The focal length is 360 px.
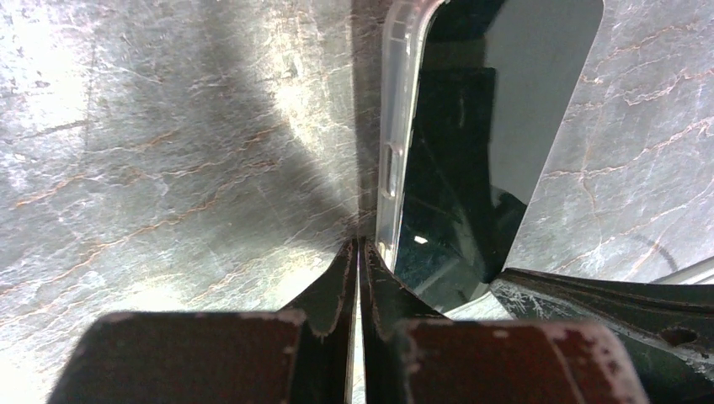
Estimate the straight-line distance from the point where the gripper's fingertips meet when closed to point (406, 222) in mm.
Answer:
22

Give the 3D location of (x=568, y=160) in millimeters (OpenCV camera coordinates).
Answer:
(105, -22, 185)

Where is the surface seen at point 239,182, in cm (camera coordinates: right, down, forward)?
(-4.0, -0.7, 11.7)

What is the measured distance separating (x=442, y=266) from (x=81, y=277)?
0.461 ft

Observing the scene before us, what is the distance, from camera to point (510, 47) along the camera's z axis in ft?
0.434

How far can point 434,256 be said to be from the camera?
0.168m

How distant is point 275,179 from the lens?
0.122 metres

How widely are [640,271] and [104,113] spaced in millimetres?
377

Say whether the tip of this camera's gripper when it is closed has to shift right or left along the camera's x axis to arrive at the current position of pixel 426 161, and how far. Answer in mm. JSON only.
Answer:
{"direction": "right", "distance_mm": 26}

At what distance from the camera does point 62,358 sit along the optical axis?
0.122 meters

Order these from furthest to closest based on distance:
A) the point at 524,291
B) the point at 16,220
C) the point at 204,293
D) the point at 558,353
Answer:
1. the point at 524,291
2. the point at 204,293
3. the point at 16,220
4. the point at 558,353

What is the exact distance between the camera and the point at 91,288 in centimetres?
11.4

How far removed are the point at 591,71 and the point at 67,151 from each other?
19.5 centimetres

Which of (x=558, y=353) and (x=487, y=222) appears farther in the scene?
(x=487, y=222)

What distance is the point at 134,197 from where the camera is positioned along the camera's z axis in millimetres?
106

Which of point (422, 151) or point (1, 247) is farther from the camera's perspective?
point (422, 151)

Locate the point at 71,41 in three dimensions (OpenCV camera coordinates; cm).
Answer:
(-6.7, -3.7, 8.3)

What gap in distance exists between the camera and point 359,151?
13.0cm

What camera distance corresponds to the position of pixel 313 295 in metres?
0.089

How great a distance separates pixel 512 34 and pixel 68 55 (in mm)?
133

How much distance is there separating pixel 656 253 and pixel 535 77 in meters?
0.251

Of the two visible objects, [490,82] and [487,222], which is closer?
[490,82]

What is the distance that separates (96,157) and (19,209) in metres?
0.024

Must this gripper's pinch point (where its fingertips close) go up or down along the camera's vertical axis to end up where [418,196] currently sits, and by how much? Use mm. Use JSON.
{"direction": "up", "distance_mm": 21}

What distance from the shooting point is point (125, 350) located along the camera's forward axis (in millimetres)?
31

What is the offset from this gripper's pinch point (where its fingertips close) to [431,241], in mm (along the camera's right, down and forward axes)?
(32, -2, 13)

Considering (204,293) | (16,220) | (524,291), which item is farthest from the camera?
(524,291)
